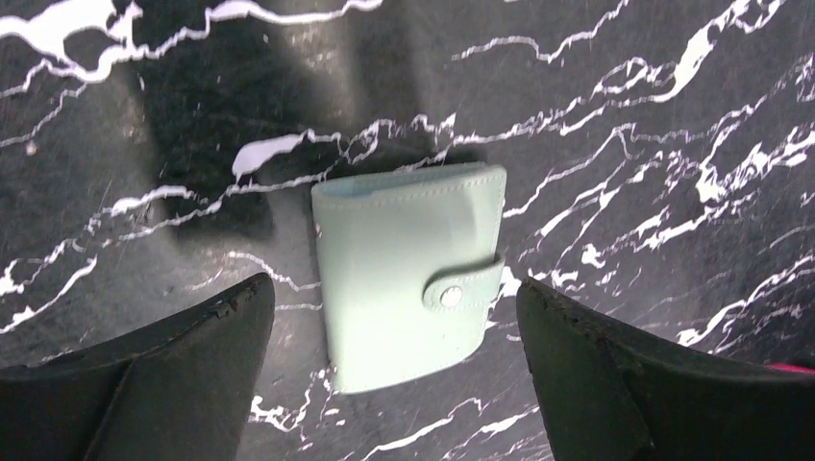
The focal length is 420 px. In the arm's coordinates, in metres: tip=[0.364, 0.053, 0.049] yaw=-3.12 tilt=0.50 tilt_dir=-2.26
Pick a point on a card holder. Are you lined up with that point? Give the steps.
Card holder: at (406, 223)
Going straight down, the gripper lands at: (381, 263)
Offset right in the picture ≈ 0.010 m
Offset up in the picture ≈ 0.016 m
Picture right, in the arm's axes = (cos(yaw), sin(yaw)) = (cos(-3.12), sin(-3.12)) = (-1.000, -0.022)
Picture up, in the arm's axes = (-sin(yaw), cos(yaw)) = (0.022, -1.000)
Move = offset right · picture right + offset up · picture up = 0.010 · (-1.000, -0.022) + 0.016 · (0.022, -1.000) = (-0.010, -0.016) m
Goal = tip + move = (0.364, 0.053) + (-0.010, -0.016) = (0.354, 0.037) m
Distance to move = √((-0.010)² + (-0.016)²) = 0.019 m
Lined up (within 0.02 m)? 0.019 < 0.02, so yes
